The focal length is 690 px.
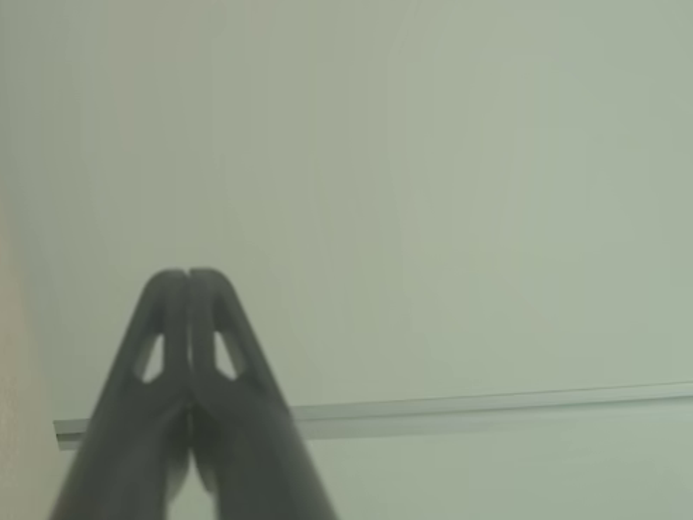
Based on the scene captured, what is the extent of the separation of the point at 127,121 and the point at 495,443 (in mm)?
707

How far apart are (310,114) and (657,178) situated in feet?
1.357

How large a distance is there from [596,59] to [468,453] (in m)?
0.583

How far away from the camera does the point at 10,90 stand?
2.222 ft

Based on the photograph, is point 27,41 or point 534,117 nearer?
point 27,41

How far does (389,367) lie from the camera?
0.974 meters

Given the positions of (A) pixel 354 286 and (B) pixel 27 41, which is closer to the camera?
(B) pixel 27 41

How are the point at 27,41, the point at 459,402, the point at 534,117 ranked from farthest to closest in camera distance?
the point at 459,402 → the point at 534,117 → the point at 27,41

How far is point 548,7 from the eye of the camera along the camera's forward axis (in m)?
0.750

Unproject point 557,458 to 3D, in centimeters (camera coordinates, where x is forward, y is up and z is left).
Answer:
(111.1, -29.5, -30.8)

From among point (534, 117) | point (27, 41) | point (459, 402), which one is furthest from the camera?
point (459, 402)

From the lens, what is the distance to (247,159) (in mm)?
776

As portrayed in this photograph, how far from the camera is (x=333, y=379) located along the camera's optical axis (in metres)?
0.968

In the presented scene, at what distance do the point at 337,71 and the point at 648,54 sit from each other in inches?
12.90

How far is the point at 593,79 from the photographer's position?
0.798 m

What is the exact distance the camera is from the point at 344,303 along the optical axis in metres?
0.905

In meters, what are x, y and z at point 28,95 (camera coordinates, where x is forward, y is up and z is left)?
(0.685, 0.177, 0.334)

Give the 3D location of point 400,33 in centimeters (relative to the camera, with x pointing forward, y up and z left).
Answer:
(73.6, 23.7, -5.7)

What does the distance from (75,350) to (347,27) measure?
1.718 feet

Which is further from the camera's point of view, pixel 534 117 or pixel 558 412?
pixel 558 412

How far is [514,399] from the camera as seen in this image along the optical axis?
40.19 inches

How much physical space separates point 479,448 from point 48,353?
0.638m

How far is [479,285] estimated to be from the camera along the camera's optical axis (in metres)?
0.920
